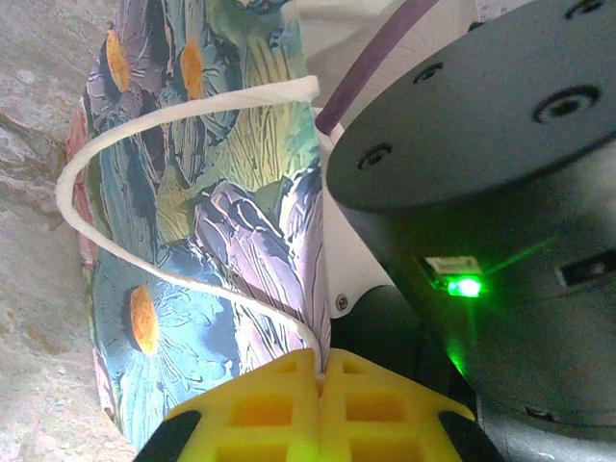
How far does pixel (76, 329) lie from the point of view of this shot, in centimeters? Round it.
28

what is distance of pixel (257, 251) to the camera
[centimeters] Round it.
11

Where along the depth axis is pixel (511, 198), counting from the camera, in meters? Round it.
0.04

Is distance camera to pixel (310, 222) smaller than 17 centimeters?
yes

